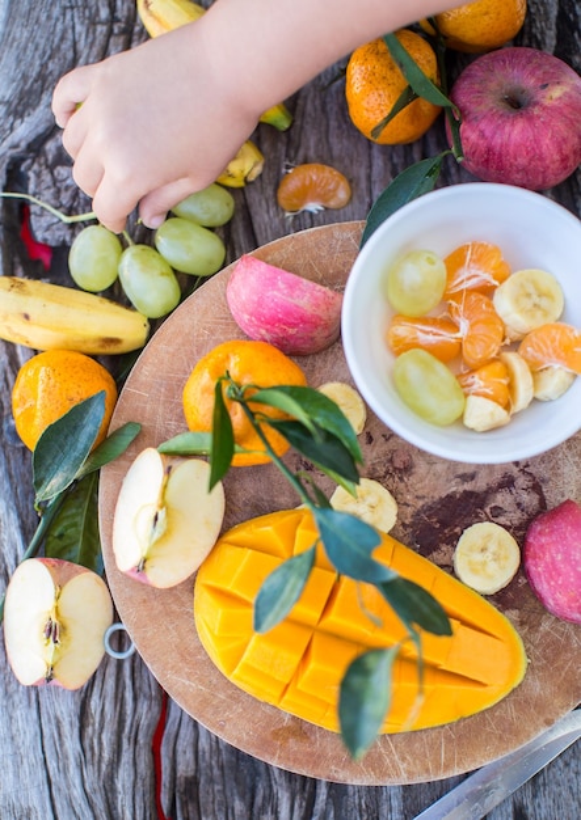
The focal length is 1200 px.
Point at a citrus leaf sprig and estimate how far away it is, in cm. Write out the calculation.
Pixel: (335, 537)
Endpoints: (227, 375), (379, 731)
Span in the image = √((379 − 227)² + (731 − 375)²) = 387 px
Actual span ≈ 12.7 cm
Distance from the camera = focal length × actual span ÷ span in the image = 1200 × 12.7 ÷ 387 = 39.4 cm
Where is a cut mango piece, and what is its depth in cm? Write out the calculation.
Pixel: (349, 632)
Endpoints: (194, 590), (522, 676)
Span in the image = √((522 − 194)² + (676 − 590)²) = 339 px
Actual span ≈ 13.3 cm
Distance from the camera = focal length × actual span ÷ span in the image = 1200 × 13.3 ÷ 339 = 47.1 cm
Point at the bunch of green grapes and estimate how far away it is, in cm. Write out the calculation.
Pixel: (159, 258)
Endpoints: (78, 286), (231, 218)
Span in the image = √((231 − 78)² + (286 − 218)²) = 167 px
Actual span ≈ 7.2 cm
Distance from the camera = focal length × actual span ÷ span in the image = 1200 × 7.2 ÷ 167 = 51.7 cm
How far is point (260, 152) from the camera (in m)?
0.531
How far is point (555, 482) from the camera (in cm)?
49.0
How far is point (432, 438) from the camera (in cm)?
44.4
